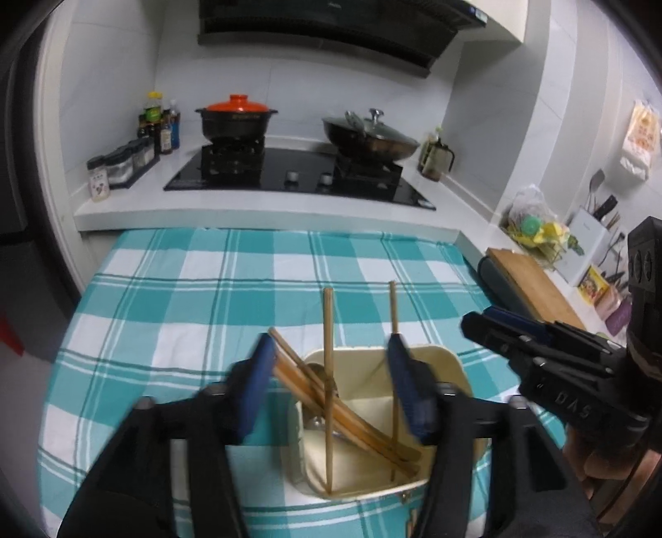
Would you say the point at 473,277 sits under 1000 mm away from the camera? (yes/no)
Yes

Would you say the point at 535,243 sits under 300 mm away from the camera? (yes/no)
No

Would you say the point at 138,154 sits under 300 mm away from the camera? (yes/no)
No

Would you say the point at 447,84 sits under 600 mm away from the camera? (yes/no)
No

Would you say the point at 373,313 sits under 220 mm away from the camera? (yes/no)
No

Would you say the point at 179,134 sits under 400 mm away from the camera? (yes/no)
No

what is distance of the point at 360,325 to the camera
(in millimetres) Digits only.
392

